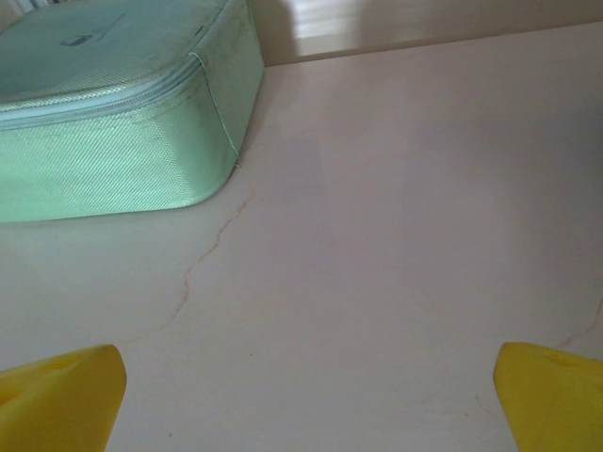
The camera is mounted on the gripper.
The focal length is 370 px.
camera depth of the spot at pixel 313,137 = 0.305 meters
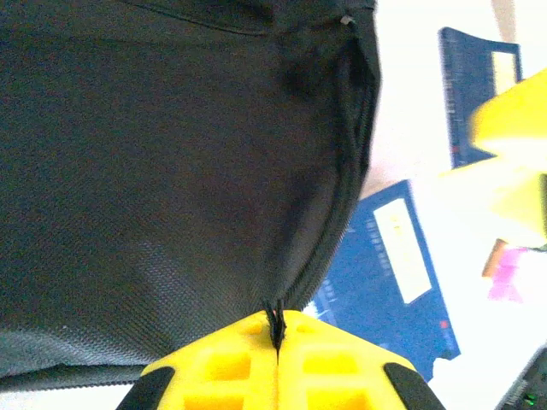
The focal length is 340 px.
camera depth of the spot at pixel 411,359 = 0.307 meters
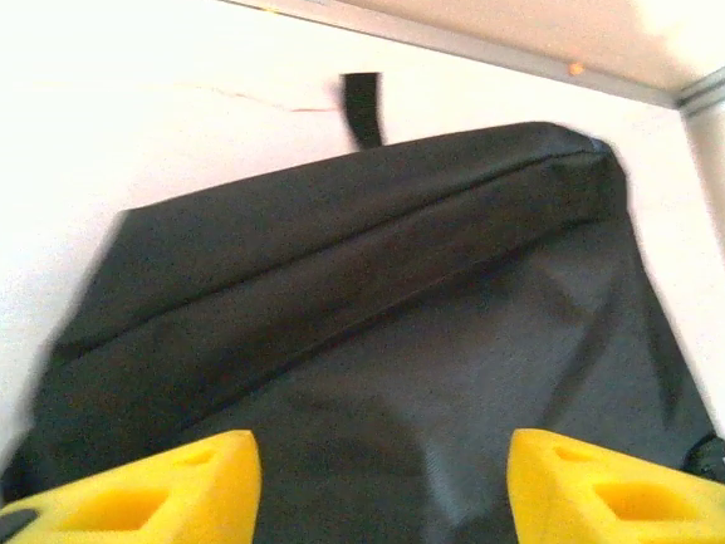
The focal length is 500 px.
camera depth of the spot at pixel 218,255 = 0.159 meters
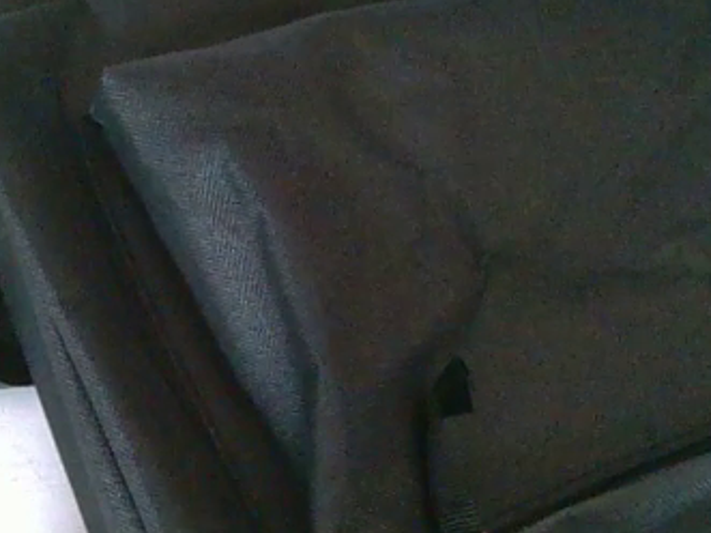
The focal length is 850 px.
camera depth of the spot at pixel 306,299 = 0.202 meters
